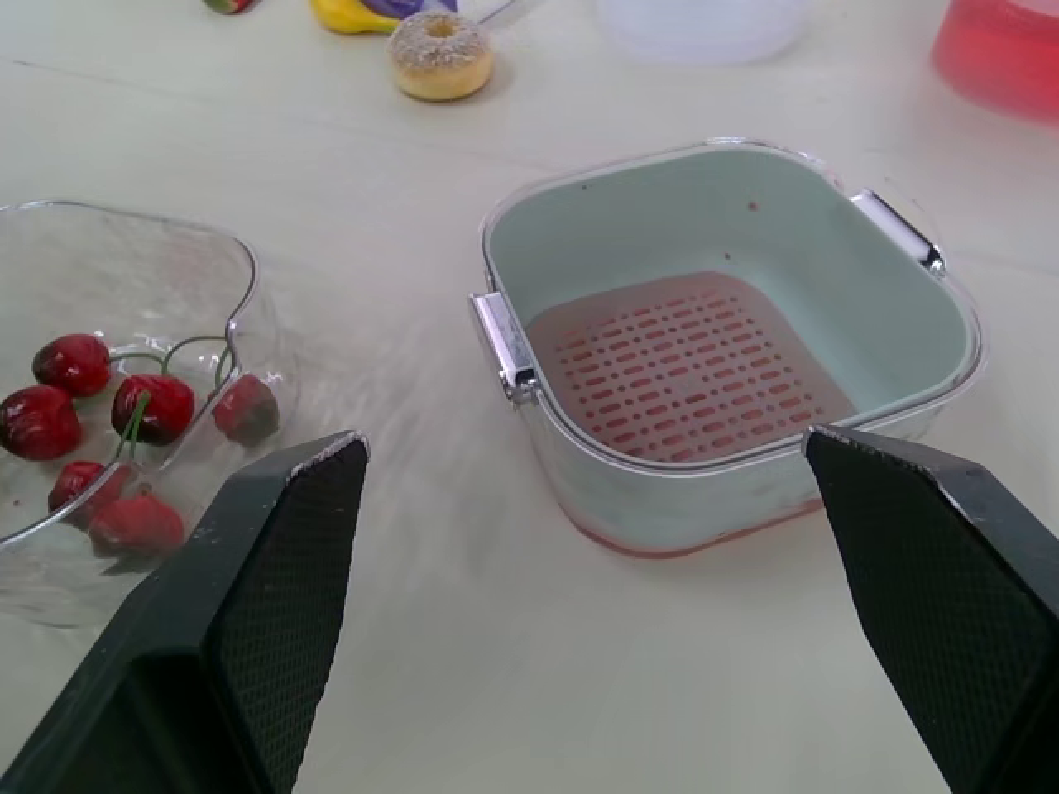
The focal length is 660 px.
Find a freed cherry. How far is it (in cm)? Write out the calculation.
Pixel: (171, 406)
Edges: (142, 441), (164, 375)
Apparent span = sqrt((164 - 142)^2 + (441 - 375)^2) = 70 px
Real span ≈ 2.9 cm
Distance = focal length * real span / apparent span = 660 * 2.9 / 70 = 27.3 cm
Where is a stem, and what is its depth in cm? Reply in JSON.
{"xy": [192, 339], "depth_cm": 32.1}
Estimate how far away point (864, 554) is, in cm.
8.7
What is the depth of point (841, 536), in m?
0.095
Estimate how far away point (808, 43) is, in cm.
49.0
